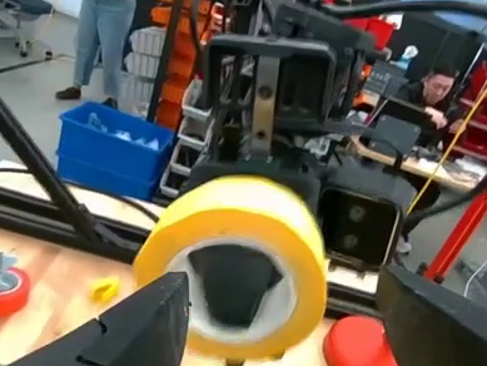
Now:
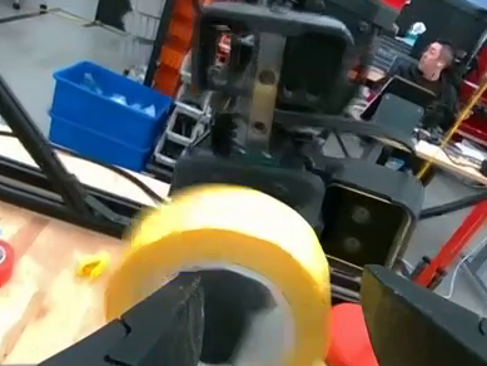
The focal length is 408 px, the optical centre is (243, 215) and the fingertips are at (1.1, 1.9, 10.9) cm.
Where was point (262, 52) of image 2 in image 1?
[260, 71]
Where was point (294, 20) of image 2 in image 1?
[284, 45]
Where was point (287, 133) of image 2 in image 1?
[287, 147]
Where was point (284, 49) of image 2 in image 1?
[279, 69]
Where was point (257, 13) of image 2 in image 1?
[253, 41]
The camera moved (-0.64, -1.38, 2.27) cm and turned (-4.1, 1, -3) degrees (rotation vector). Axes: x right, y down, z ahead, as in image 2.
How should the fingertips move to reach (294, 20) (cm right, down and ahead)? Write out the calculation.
In image 1: (284, 45)
Lens distortion: small
Without the rotation = (284, 45) rotated by (4.1, -1, 3) degrees = (288, 12)
Parallax in y = 12 - 20 = -8 px, too small to triangulate
Depth ≈ 14.2 cm
Right of the camera = (x - centre x) × depth / focal length = (294 - 243) × 14.2 / 408 = 1.8 cm
Down from the camera = (y - centre y) × depth / focal length = (20 - 215) × 14.2 / 408 = -6.8 cm
From the fingertips = (right, down, depth) - fingertips = (1.8, -6.8, 14.2) - (1.1, 1.9, 10.9) = (0.7, -8.7, 3.3) cm
Between the fingers? no
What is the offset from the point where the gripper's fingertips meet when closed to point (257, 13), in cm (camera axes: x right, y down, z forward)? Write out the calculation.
In image 1: (253, 41)
Lens distortion: small
Without the rotation = (253, 41) rotated by (4.1, -1, 3) degrees = (256, 6)
Parallax in y = 6 - 13 = -7 px, too small to triangulate
Depth ≈ 14.2 cm
Right of the camera = (x - centre x) × depth / focal length = (257 - 243) × 14.2 / 408 = 0.5 cm
Down from the camera = (y - centre y) × depth / focal length = (13 - 215) × 14.2 / 408 = -7.0 cm
From the fingertips = (right, down, depth) - fingertips = (0.5, -7.0, 14.2) - (1.1, 1.9, 10.9) = (-0.6, -8.9, 3.3) cm
Between the fingers? no
